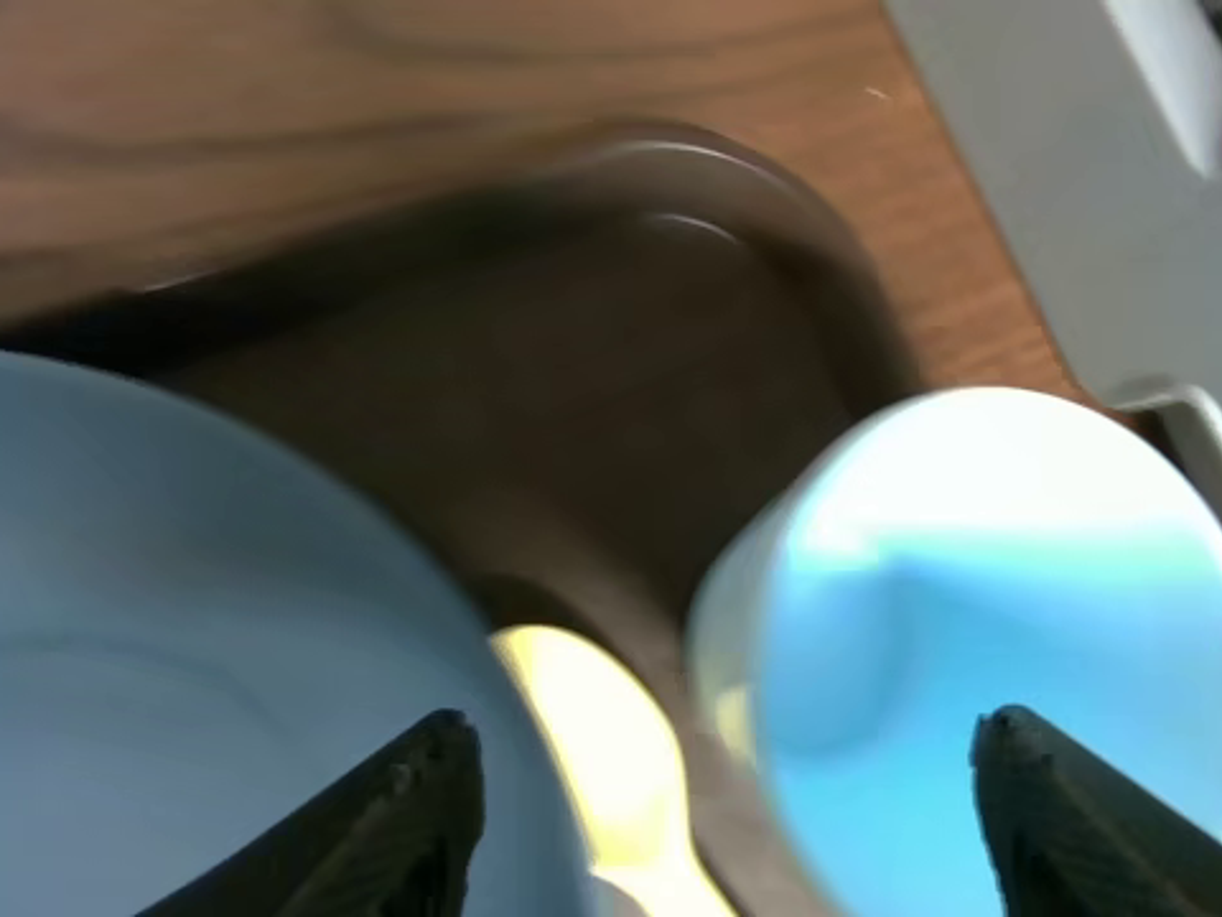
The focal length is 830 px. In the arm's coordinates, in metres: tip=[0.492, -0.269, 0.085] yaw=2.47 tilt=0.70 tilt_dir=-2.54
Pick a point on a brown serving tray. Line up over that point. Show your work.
Brown serving tray: pixel (566, 352)
Where the gripper would land: (617, 695)
Error right in the picture ≈ -0.015 m
Error up in the picture ≈ 0.076 m
Picture right, in the arm's axes = (cos(yaw), sin(yaw)) = (cos(2.47), sin(2.47)) = (-0.783, 0.622)
Picture up, in the arm's axes = (-sin(yaw), cos(yaw)) = (-0.622, -0.783)
Move = error right × picture right + error up × picture up = -0.015 × (-0.783, 0.622) + 0.076 × (-0.622, -0.783) = (-0.036, -0.069) m
Goal = tip + move = (0.492, -0.269) + (-0.036, -0.069) = (0.456, -0.338) m
Distance to move = √((-0.036)² + (-0.069)²) = 0.078 m
Lined up before the move (within 0.02 m)? 0.078 ≥ 0.02, so no
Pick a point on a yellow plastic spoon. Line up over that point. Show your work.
Yellow plastic spoon: pixel (604, 724)
Where the gripper would land: (617, 695)
Error right in the picture ≈ -0.003 m
Error up in the picture ≈ -0.006 m
Picture right, in the arm's axes = (cos(yaw), sin(yaw)) = (cos(2.47), sin(2.47)) = (-0.783, 0.622)
Picture up, in the arm's axes = (-sin(yaw), cos(yaw)) = (-0.622, -0.783)
Move = error right × picture right + error up × picture up = -0.003 × (-0.783, 0.622) + (-0.006) × (-0.622, -0.783) = (0.006, 0.003) m
Goal = tip + move = (0.492, -0.269) + (0.006, 0.003) = (0.498, -0.266) m
Distance to move = √(0.006² + 0.003²) = 0.007 m
Lined up before the move (within 0.02 m)? 0.007 < 0.02, so yes
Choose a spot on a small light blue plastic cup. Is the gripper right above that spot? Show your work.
Small light blue plastic cup: pixel (1090, 615)
Where the gripper would land: (617, 695)
Error right in the picture ≈ 0.063 m
Error up in the picture ≈ 0.017 m
Picture right, in the arm's axes = (cos(yaw), sin(yaw)) = (cos(2.47), sin(2.47)) = (-0.783, 0.622)
Picture up, in the arm's axes = (-sin(yaw), cos(yaw)) = (-0.622, -0.783)
Move = error right × picture right + error up × picture up = 0.063 × (-0.783, 0.622) + 0.017 × (-0.622, -0.783) = (-0.060, 0.026) m
Goal = tip + move = (0.492, -0.269) + (-0.060, 0.026) = (0.432, -0.243) m
Distance to move = √((-0.060)² + 0.026²) = 0.065 m
Lined up (within 0.02 m)? 0.065 ≥ 0.02, so no
